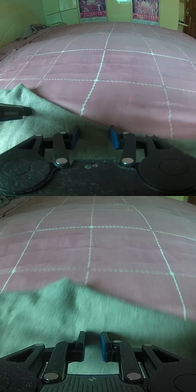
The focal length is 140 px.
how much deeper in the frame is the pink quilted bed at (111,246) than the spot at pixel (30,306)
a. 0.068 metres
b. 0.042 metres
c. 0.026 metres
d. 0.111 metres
d.
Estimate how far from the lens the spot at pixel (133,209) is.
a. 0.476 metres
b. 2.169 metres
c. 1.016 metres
a.
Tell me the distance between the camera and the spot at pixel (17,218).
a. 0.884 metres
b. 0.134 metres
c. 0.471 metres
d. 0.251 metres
c.
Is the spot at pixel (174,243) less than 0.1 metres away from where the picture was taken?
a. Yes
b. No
b.
